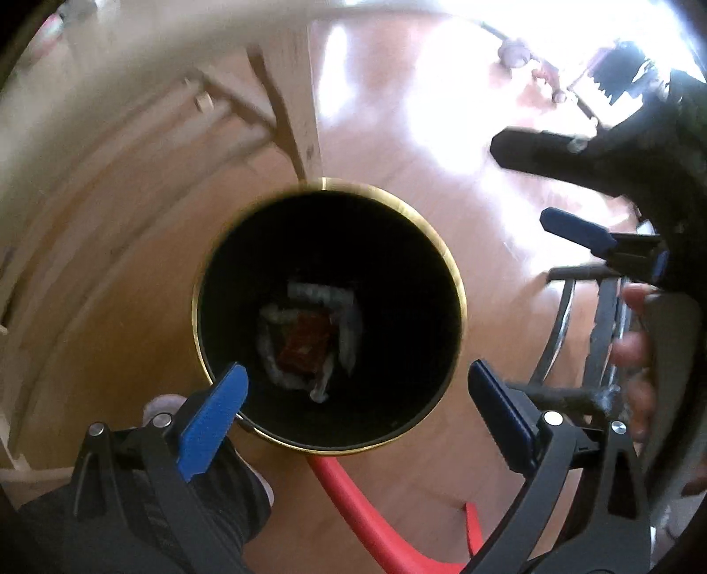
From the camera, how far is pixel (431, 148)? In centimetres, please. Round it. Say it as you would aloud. seventy-one centimetres
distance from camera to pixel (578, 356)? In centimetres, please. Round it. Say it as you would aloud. sixty-four centimetres
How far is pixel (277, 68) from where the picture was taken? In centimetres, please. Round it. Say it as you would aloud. sixteen centimetres
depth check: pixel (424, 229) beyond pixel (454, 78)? no
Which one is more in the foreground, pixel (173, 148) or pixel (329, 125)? pixel (173, 148)
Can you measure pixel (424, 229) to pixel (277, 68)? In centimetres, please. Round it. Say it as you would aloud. twenty centimetres
